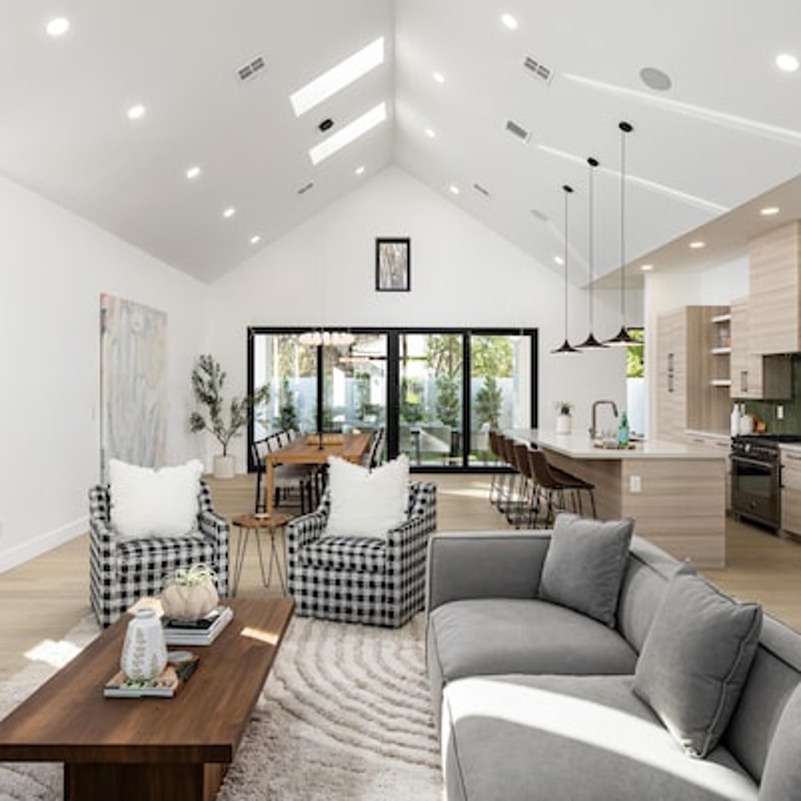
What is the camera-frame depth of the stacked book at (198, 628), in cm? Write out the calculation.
Edges: (163, 630), (233, 616)
Physical span across the line of sight: about 25.6 cm
Span in pixels = sqrt((233 - 163)^2 + (630 - 616)^2) = 71 px
Focal length: about 750 px
Depth = focal length * physical span / span in pixels = 750 * 25.6 / 71 = 270.4 cm
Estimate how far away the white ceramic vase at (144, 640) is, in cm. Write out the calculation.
Edges: (152, 607), (138, 683)
Physical span across the line of sight: about 23.3 cm
Span in pixels = sqrt((152 - 138)^2 + (683 - 607)^2) = 77 px
Depth = focal length * physical span / span in pixels = 750 * 23.3 / 77 = 226.9 cm
